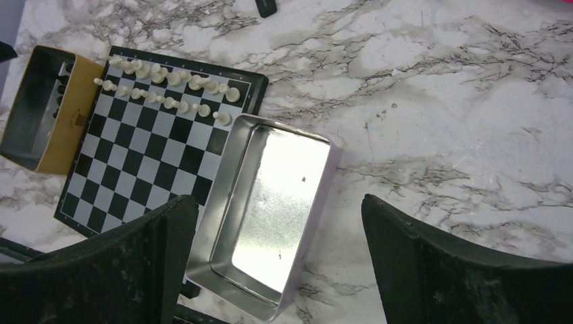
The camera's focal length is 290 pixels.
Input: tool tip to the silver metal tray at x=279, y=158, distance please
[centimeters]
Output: The gap is 19.7 cm.
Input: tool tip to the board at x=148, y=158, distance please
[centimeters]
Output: The gap is 30.8 cm.
